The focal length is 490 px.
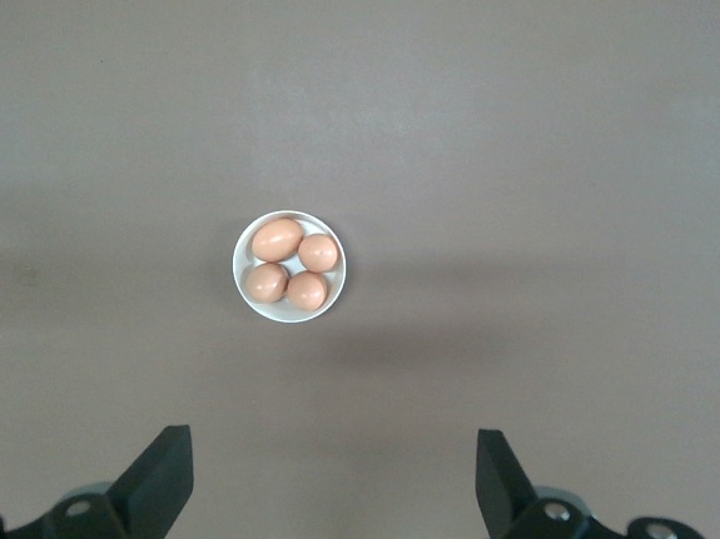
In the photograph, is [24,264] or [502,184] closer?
[502,184]

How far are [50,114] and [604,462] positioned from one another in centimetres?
76.0

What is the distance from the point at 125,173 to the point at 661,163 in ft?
1.96

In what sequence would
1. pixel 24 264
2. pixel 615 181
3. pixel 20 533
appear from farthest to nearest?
1. pixel 24 264
2. pixel 615 181
3. pixel 20 533

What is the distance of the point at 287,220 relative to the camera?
51.8cm

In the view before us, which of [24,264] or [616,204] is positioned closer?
[616,204]

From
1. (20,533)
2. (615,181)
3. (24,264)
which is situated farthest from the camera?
(24,264)

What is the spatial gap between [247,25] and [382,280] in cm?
31.3

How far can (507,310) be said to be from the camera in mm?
555

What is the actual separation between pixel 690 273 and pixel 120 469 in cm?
72.2

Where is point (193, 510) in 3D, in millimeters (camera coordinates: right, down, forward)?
(-210, 305, 615)

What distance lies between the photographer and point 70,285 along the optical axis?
572mm

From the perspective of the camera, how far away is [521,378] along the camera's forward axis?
0.57 m

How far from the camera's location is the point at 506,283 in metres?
0.55

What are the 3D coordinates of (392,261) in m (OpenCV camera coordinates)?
(0.037, -0.009, 0.551)

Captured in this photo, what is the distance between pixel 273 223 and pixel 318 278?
0.247 ft

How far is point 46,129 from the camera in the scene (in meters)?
0.54

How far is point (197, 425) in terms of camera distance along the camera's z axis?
0.60m

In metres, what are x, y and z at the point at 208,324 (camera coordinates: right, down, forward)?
(-0.178, 0.065, 0.573)

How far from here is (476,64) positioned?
1.675 feet

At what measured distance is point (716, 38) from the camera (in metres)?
0.49

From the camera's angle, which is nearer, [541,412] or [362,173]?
[362,173]

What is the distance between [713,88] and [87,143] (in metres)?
0.69
